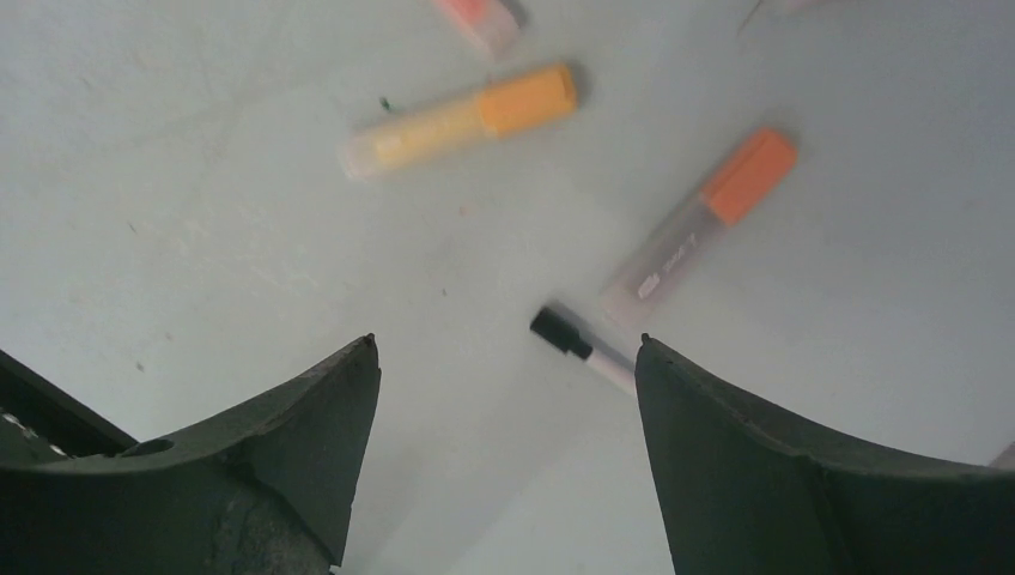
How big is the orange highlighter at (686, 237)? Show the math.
Real size ≈ 11.5 cm
Edge pixels: (610, 316), (784, 138)
Apparent size = √((784 − 610)² + (316 − 138)²) = 249 px
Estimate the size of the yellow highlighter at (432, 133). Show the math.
Real size ≈ 12.2 cm
Edge pixels: (343, 163), (574, 86)
Apparent size = √((574 − 343)² + (163 − 86)²) = 243 px
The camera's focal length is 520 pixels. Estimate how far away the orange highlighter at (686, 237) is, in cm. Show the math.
Distance = focal length × real size ÷ apparent size = 520 × 11.5 ÷ 249 = 24.0 cm
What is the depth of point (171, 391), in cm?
30.1
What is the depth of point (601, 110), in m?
0.25
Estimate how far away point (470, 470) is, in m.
0.29
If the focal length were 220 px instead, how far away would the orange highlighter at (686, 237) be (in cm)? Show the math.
Distance = focal length × real size ÷ apparent size = 220 × 11.5 ÷ 249 = 10.2 cm
